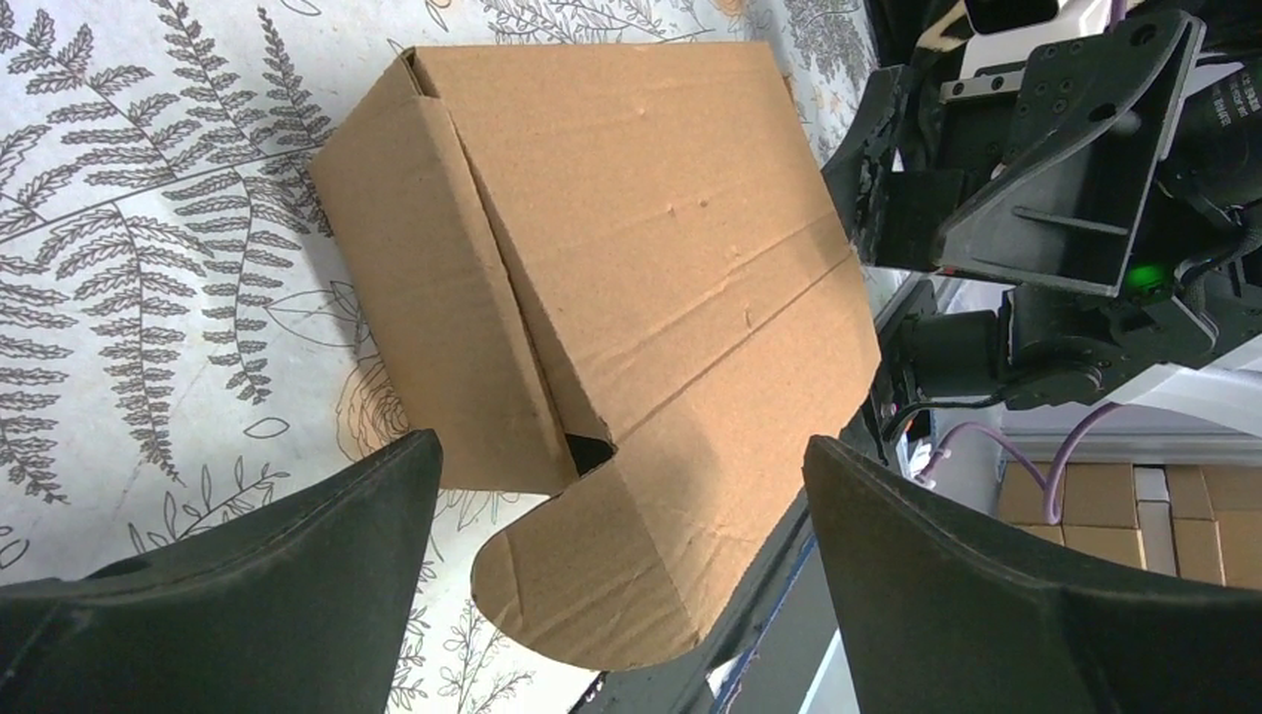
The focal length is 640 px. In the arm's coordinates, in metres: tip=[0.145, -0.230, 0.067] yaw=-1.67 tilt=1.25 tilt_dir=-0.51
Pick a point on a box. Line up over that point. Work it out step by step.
Box: pixel (601, 264)
Going straight down, the gripper lands at: (625, 444)
Error right in the picture ≈ -0.008 m
Error up in the picture ≈ 0.041 m
Picture right, in the arm's axes = (cos(yaw), sin(yaw)) = (cos(-1.67), sin(-1.67)) = (-0.099, -0.995)
Picture up, in the arm's axes = (-sin(yaw), cos(yaw)) = (0.995, -0.099)
Move = error right × picture right + error up × picture up = -0.008 × (-0.099, -0.995) + 0.041 × (0.995, -0.099) = (0.042, 0.004) m
Target = tip + move = (0.145, -0.230) + (0.042, 0.004) = (0.187, -0.226) m
Length of the move = √(0.042² + 0.004²) = 0.042 m
Lined up already (within 0.02 m)? 0.042 ≥ 0.02, so no
